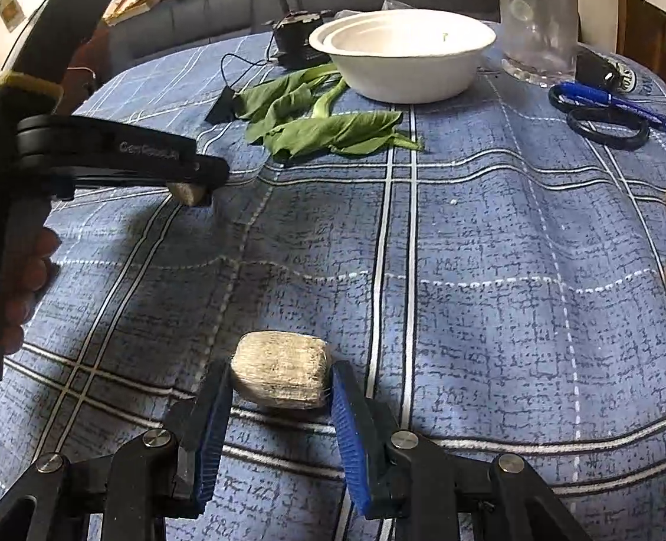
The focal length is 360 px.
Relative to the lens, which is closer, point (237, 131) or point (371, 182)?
point (371, 182)

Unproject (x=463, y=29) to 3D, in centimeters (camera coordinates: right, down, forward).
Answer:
(12.1, -20.3, 24.8)

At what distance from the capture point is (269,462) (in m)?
0.11

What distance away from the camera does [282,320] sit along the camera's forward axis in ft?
0.49

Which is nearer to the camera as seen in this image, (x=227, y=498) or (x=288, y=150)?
(x=227, y=498)

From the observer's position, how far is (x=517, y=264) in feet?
0.48

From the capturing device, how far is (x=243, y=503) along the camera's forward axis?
0.345 feet

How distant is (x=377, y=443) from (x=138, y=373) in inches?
4.73

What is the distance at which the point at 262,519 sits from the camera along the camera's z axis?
10.1cm

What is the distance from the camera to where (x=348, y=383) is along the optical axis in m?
0.11

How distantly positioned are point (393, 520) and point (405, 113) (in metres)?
0.24

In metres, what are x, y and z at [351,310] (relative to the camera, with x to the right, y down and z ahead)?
(0.008, 0.016, 0.149)

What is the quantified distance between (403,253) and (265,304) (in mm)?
66

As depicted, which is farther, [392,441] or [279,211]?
[279,211]

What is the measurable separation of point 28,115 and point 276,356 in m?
0.13

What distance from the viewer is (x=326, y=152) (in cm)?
22.7

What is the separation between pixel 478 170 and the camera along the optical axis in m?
0.19

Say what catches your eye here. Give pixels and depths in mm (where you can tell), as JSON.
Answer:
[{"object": "chunk", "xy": [185, 193], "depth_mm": 208}, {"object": "glass jar", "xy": [539, 7]}]
